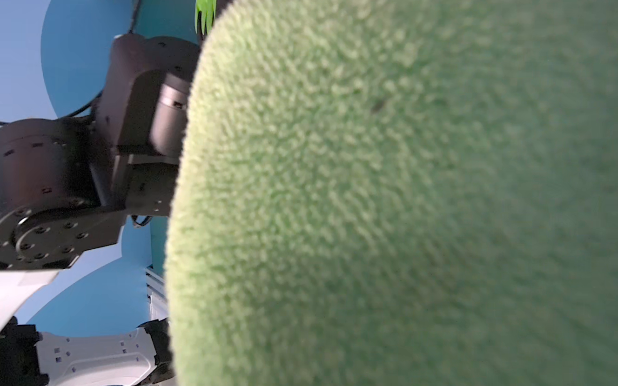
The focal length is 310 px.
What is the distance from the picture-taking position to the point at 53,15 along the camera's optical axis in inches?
25.70

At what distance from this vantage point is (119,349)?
0.433 m

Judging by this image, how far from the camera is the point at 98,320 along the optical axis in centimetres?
77.9

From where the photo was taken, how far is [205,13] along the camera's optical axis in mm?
493

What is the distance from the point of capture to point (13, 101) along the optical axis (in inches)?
23.91

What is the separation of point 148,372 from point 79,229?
1.309ft

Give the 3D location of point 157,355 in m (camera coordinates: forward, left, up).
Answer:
(0.478, 0.245, -0.243)

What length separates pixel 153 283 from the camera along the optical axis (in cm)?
83.0

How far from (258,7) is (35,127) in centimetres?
19.1

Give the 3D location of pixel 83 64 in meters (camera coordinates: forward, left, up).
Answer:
(0.707, 0.569, 0.304)

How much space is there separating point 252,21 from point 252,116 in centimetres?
1.6

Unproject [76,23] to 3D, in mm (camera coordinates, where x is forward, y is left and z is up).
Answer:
(689, 578, 392)

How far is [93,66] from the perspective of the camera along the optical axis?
722 mm

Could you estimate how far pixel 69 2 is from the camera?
0.675 meters

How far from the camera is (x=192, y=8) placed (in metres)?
0.560

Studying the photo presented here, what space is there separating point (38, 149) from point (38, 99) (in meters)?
0.707
